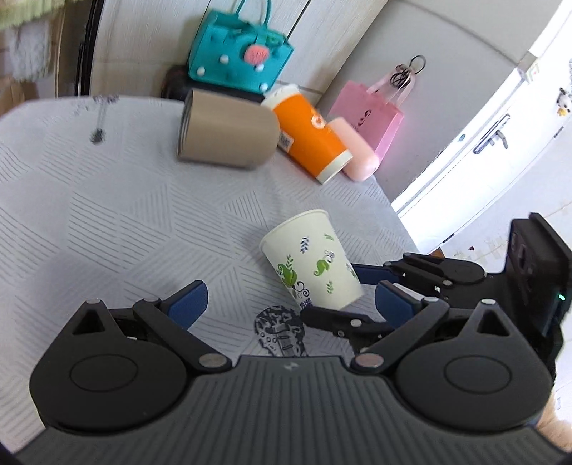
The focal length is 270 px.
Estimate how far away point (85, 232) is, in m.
0.169
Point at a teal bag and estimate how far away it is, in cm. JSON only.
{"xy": [233, 52], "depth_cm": 64.4}
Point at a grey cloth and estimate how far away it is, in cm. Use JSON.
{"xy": [102, 214], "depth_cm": 18.6}
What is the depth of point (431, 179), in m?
0.882
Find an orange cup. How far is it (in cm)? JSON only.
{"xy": [306, 137], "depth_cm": 33.1}
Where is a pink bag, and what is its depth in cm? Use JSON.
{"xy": [372, 115], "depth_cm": 91.5}
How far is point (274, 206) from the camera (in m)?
0.293
